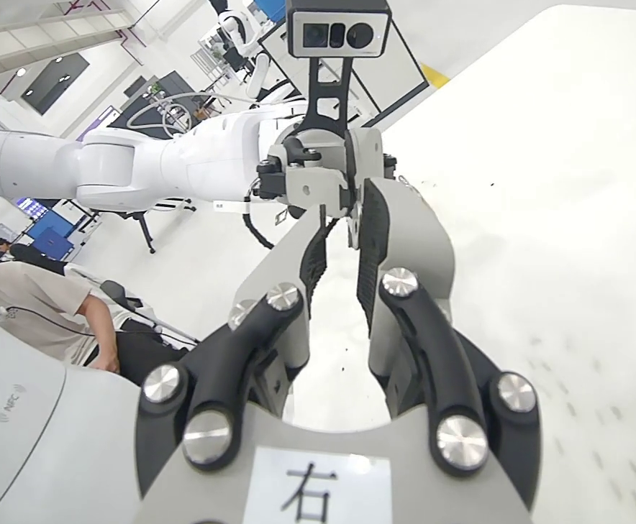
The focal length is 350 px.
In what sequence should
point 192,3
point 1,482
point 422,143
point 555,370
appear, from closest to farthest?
point 555,370 → point 1,482 → point 422,143 → point 192,3

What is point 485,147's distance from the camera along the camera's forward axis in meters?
0.419

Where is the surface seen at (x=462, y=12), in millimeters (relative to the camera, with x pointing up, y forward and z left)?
(2067, 2536, -1227)

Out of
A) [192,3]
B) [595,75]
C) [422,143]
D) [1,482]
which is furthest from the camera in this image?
[192,3]

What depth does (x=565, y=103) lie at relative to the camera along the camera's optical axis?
37.0cm

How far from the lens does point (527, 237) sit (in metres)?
0.316

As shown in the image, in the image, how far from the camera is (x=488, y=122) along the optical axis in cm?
44.1

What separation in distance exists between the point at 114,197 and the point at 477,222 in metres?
0.423

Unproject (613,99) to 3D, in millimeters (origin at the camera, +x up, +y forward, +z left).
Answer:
(169, 328, -317)

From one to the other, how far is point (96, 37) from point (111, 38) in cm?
23.7

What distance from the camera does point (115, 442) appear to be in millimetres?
389

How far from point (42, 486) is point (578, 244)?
1.749 ft

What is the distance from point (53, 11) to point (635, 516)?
7924mm

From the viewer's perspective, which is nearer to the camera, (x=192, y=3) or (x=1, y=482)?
(x=1, y=482)

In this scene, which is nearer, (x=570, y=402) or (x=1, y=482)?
(x=570, y=402)

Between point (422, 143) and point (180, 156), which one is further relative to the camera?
point (422, 143)

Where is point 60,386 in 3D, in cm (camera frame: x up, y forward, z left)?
(-14.2, 39.5, 29.0)

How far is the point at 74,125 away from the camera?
566.8 cm

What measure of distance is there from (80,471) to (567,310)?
1.534 feet

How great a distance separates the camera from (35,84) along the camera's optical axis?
5232 mm

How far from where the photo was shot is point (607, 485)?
0.198m

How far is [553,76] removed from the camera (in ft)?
1.330

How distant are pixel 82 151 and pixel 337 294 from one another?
363 millimetres
